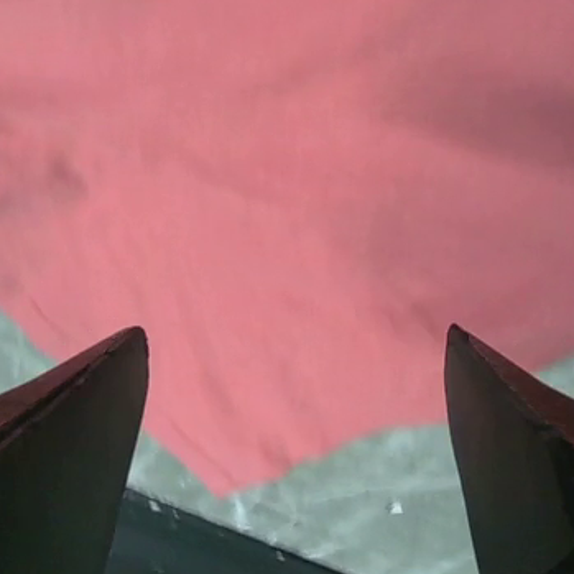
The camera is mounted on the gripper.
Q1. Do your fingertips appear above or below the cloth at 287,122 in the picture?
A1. below

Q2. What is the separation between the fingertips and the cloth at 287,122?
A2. approx 9.7cm

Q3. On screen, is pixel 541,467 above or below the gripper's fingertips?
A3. below

